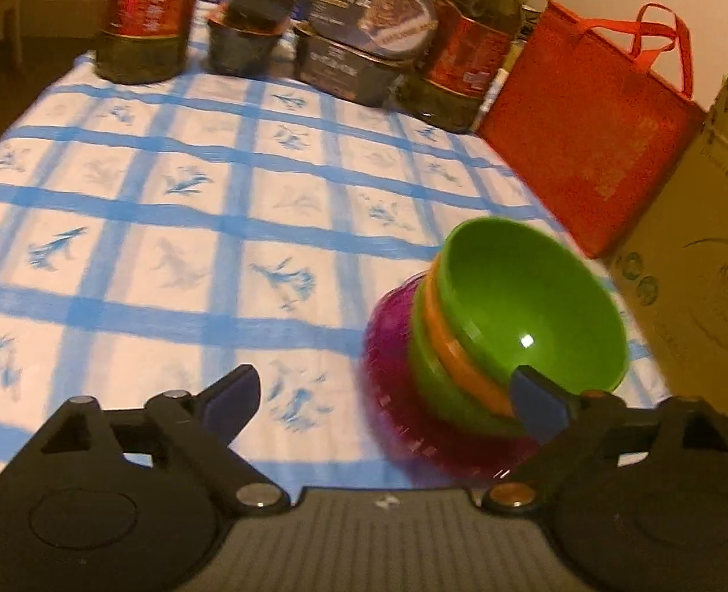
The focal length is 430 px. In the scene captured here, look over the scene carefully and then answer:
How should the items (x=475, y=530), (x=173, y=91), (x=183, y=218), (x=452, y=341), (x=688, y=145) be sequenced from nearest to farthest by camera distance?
(x=475, y=530)
(x=452, y=341)
(x=183, y=218)
(x=688, y=145)
(x=173, y=91)

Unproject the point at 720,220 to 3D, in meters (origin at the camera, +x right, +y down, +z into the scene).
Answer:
(0.437, -0.084, 0.391)

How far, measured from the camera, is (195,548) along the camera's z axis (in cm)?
4.9

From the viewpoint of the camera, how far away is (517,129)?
0.666 m

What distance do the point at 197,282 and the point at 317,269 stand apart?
0.369 feet

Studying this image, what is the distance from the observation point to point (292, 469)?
0.912 ft

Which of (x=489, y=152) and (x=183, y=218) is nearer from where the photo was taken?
(x=183, y=218)

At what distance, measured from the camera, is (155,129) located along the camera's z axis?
18.11 inches

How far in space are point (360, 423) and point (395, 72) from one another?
0.549m

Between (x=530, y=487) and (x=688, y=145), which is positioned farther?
(x=688, y=145)

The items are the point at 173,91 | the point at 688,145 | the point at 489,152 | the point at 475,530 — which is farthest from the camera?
the point at 489,152

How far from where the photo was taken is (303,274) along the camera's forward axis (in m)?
0.394

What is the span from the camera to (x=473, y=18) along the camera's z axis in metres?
0.572

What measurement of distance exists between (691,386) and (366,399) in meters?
0.417

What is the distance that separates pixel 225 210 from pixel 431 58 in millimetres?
463

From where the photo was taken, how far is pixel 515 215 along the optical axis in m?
0.592

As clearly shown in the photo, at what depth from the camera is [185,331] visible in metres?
0.317

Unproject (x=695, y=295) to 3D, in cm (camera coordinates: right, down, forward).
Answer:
(41.6, 0.7, 42.9)

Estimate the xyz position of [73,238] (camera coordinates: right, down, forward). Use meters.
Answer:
(-0.266, -0.047, 0.328)

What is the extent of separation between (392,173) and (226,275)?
286 millimetres

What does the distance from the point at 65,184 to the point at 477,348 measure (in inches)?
16.45

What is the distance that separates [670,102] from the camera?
42.2 centimetres
